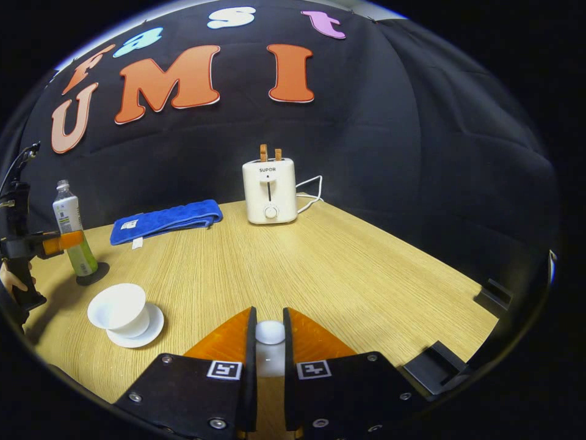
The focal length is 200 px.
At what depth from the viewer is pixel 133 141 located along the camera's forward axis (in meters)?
0.455

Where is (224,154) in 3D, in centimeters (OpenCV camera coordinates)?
(-23.4, -26.4, 62.8)

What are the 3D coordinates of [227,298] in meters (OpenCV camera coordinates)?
(-0.087, 0.123, 0.239)

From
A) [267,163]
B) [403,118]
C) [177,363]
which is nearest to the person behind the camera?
[177,363]

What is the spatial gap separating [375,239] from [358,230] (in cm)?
5.8

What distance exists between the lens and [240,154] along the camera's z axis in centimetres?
65.0

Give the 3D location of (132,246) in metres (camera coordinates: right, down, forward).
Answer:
(-0.410, 0.077, 0.376)

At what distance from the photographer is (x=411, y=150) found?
756mm

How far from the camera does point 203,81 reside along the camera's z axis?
45.9cm

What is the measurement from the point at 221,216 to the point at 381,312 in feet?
1.662

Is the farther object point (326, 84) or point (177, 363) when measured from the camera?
point (326, 84)

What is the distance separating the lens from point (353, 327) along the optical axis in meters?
0.187

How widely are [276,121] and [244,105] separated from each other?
0.455ft

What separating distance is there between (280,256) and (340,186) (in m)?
0.606

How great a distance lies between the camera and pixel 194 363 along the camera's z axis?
5.6cm

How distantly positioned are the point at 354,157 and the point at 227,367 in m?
0.889

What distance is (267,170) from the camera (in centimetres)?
44.6

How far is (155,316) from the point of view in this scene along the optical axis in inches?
6.47

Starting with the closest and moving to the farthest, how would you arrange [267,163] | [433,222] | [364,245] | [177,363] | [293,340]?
[177,363] < [293,340] < [364,245] < [267,163] < [433,222]

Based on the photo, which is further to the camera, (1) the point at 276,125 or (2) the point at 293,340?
(1) the point at 276,125

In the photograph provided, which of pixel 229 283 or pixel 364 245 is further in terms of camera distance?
pixel 364 245

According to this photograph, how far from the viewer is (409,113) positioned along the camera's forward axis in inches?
27.20

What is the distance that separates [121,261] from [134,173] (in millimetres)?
399
